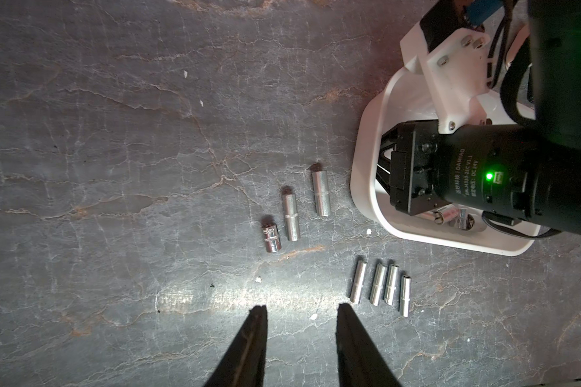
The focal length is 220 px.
left/right shift for the short socket seen at (x=272, y=237): left: 0.03m
forward distance from the gripper tips along the approach axis to the short socket seen at (x=272, y=237): 0.12m
